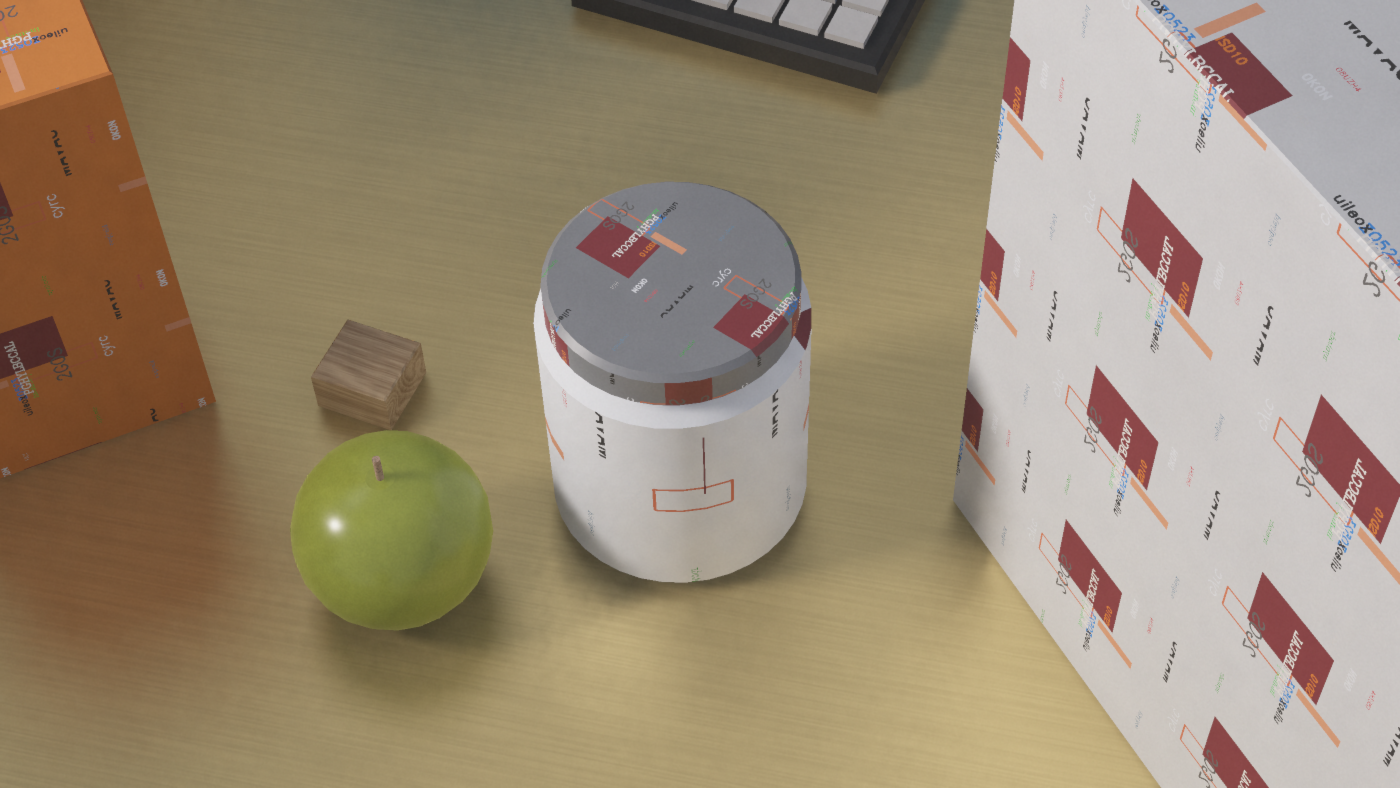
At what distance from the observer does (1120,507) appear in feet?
2.163

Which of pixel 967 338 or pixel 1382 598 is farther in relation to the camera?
pixel 967 338

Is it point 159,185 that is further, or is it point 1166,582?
point 159,185

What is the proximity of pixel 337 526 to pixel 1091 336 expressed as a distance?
9.48 inches

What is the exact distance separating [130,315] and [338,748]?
0.159 metres

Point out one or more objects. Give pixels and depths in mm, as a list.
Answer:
- jar (675, 380): 674 mm

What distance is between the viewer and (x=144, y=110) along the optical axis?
896 millimetres

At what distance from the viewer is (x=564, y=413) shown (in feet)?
2.322

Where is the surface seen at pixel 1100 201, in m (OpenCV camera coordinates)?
(0.104, -0.050, 0.596)

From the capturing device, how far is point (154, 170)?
87.7cm

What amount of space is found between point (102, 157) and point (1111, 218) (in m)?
0.309

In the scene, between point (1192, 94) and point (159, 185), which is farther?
point (159, 185)

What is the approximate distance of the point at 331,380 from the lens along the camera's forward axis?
0.793m

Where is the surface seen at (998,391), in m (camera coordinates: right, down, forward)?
(0.091, -0.001, 0.707)

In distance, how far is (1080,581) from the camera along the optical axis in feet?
2.320

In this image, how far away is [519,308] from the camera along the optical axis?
834 millimetres

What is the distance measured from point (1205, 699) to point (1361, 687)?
90mm

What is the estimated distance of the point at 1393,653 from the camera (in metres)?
0.551
